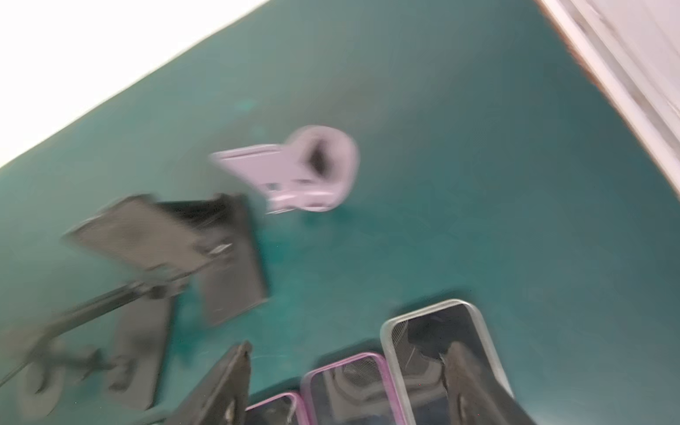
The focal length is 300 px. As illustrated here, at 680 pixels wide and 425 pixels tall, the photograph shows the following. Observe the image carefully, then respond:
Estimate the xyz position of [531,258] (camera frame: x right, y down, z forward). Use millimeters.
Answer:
(142, 31, 218)

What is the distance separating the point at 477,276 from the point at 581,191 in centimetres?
9.6

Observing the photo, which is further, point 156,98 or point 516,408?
point 156,98

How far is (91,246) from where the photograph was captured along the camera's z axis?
227 mm

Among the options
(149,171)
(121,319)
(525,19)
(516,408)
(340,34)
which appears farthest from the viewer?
(149,171)

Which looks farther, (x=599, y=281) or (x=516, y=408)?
(x=599, y=281)

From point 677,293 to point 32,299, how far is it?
66.9 centimetres

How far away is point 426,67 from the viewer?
10.90 inches

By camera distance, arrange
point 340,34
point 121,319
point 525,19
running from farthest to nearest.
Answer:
point 121,319
point 340,34
point 525,19

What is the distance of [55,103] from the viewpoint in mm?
453

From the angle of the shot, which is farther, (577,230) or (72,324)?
(72,324)

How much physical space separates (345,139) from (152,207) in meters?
0.172

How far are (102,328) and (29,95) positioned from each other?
34.2 cm

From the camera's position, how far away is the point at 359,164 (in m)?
0.282

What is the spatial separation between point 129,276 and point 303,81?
297 mm

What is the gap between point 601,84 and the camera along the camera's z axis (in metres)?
0.222

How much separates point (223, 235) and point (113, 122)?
11.25 inches

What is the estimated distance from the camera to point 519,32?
0.251 metres

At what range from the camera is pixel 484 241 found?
0.232 m

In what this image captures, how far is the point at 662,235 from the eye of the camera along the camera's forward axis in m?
0.193

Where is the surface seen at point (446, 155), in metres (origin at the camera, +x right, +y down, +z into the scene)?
(0.094, -0.047, 0.255)

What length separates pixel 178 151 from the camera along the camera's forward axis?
37.6cm

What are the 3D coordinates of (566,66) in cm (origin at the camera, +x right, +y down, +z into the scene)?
(18.8, -11.4, 23.2)
